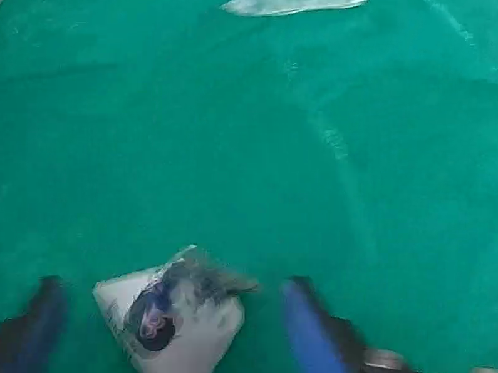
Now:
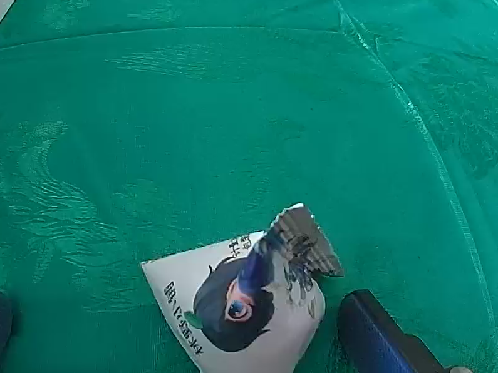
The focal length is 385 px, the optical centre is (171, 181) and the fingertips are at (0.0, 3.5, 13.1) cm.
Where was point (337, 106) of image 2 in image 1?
[259, 136]
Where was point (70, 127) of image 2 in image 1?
[27, 169]
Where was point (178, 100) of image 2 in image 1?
[119, 138]
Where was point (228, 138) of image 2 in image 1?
[161, 173]
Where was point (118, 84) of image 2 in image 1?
[67, 125]
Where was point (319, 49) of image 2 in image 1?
[249, 79]
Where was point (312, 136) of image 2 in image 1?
[235, 167]
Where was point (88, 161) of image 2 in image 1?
[42, 199]
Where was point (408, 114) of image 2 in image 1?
[326, 140]
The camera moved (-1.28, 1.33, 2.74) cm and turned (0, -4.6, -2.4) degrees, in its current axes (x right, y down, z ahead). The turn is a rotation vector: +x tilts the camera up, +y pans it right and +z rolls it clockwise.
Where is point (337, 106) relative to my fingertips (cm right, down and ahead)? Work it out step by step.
Same point in image 1: (259, 136)
Lens distortion: too large to triangulate
Estimated depth ≈ 15.8 cm
Right of the camera ≈ 7.4 cm
Down from the camera ≈ -3.4 cm
Offset = (right, down, depth) - fingertips = (7.4, -3.4, 15.8) - (0.0, 3.5, 13.1) = (7.4, -6.9, 2.7) cm
Between the fingers? no
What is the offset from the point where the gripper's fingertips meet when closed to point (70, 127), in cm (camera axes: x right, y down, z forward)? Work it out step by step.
Same point in image 1: (27, 169)
Lens distortion: small
Corrected for the turn = (27, 169) rotated by (0, 4.6, 2.4) degrees = (62, 164)
Disparity in y = 164 - 127 = 37 px
Pixels from centre = 164 - 181 = -17 px
Depth = (focal length × move down - pixels from centre × move ahead) / disparity = (385 × 1.33 - (-17) × 2.74) / 37 = (512.05 - (-46.58)) / 37 = 558.63 / 37 = 15.1 cm
Right of the camera ≈ -4.1 cm
Down from the camera ≈ -2.2 cm
Offset = (right, down, depth) - fingertips = (-4.1, -2.2, 15.1) - (0.0, 3.5, 13.1) = (-4.1, -5.7, 2.0) cm
Between the fingers? no
